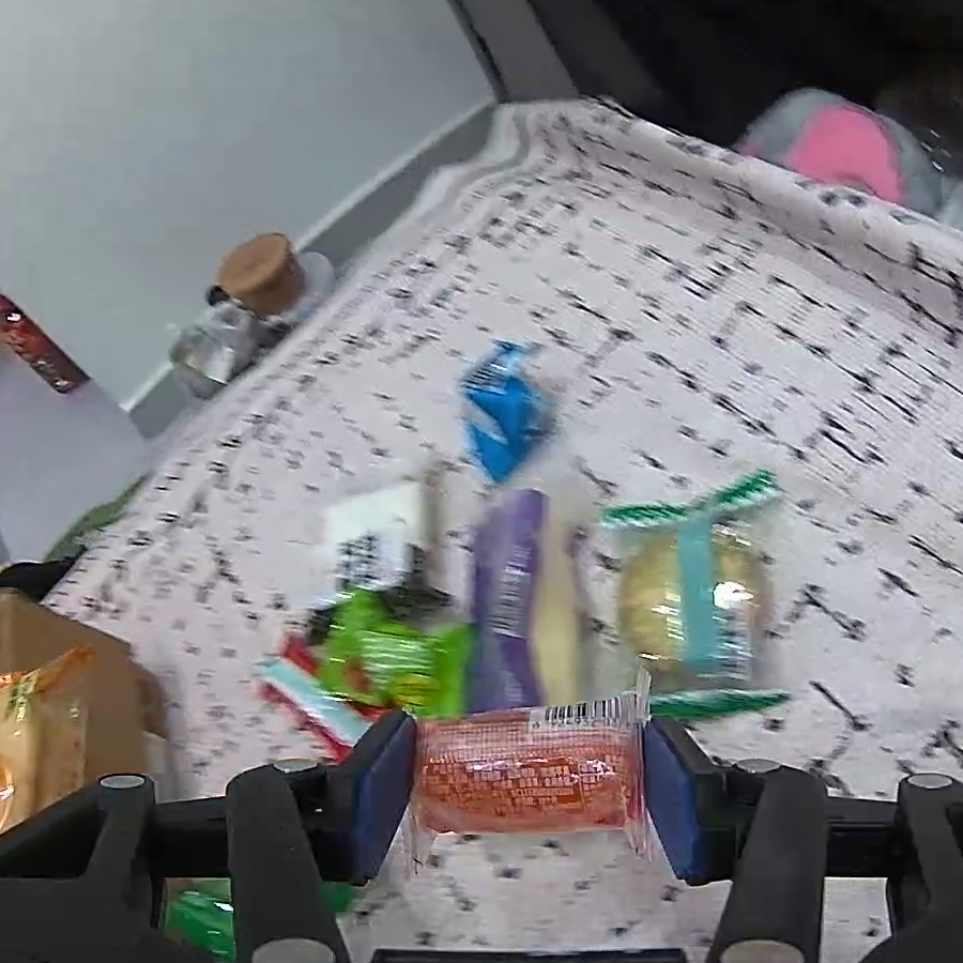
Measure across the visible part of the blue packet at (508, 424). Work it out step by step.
True size ≈ 4.7 cm
Endpoints: (482, 358), (524, 463)
Size in pixels = √((524 - 482)² + (463 - 358)²) = 113 px
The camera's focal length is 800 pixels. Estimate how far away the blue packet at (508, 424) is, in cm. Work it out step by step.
Distance from the camera = focal length × true size / size in pixels = 800 × 4.7 / 113 = 33.3 cm
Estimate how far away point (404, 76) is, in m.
1.261
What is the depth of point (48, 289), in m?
1.126
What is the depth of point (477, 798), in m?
0.138
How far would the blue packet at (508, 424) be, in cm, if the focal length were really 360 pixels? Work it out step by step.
Distance from the camera = focal length × true size / size in pixels = 360 × 4.7 / 113 = 15.0 cm
